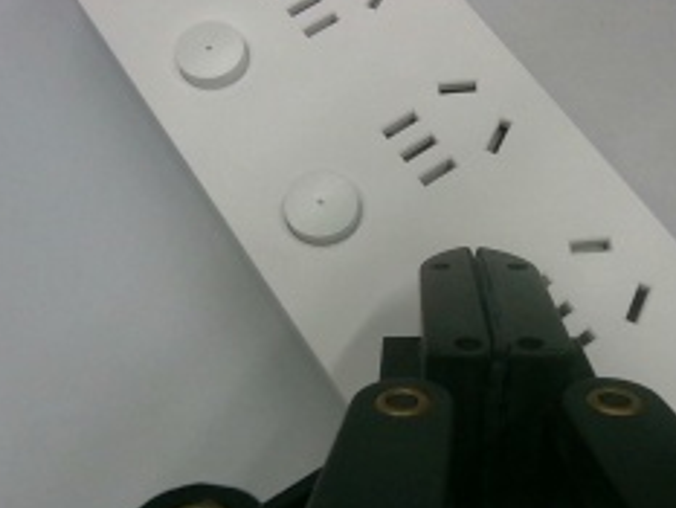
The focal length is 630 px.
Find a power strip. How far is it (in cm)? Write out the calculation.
Position in the image: (381, 146)
Opposite edges: (307, 339), (563, 115)
Size in the image = √((563 − 307)² + (339 − 115)²) = 340 px
Actual size ≈ 6.7 cm
Depth = focal length × actual size / size in the image = 630 × 6.7 / 340 = 12.4 cm
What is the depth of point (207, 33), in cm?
12.8
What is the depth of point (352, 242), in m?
0.12
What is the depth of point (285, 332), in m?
0.14
